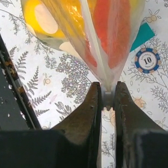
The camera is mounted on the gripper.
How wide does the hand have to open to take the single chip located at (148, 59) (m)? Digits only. 0.039
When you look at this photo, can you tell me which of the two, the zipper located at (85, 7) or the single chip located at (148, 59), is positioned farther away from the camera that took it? single chip
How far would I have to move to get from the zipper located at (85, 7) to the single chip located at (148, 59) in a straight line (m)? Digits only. 0.239
